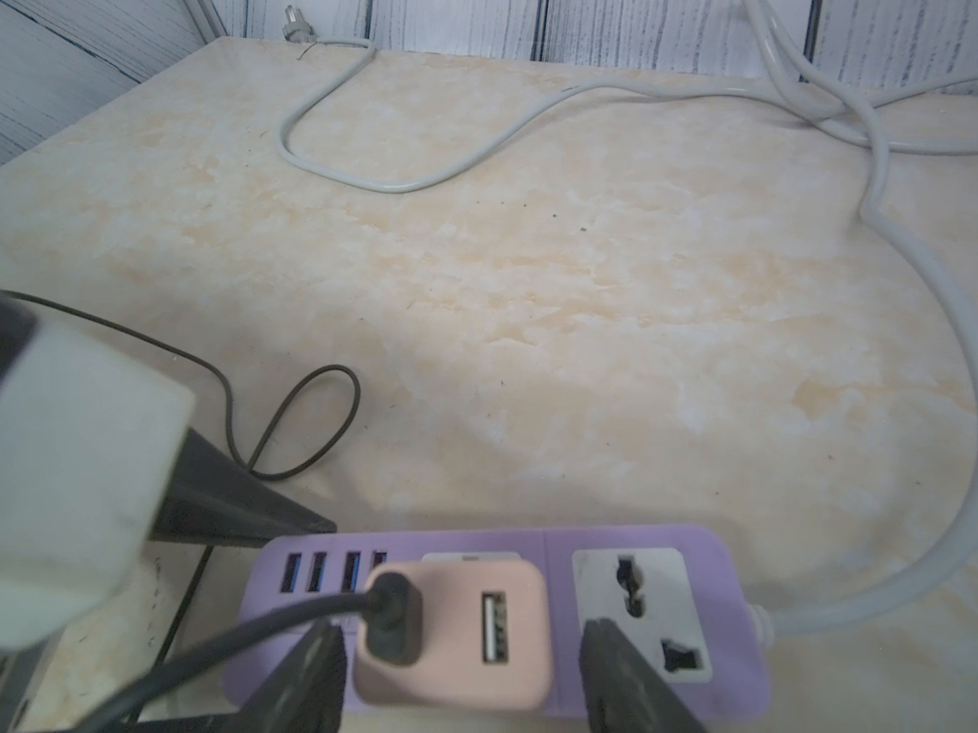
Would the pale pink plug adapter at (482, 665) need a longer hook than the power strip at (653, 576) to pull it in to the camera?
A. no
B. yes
A.
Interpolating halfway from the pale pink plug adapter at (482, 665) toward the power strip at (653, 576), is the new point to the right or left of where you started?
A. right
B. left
A.
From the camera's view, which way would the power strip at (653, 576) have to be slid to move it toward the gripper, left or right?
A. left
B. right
A.
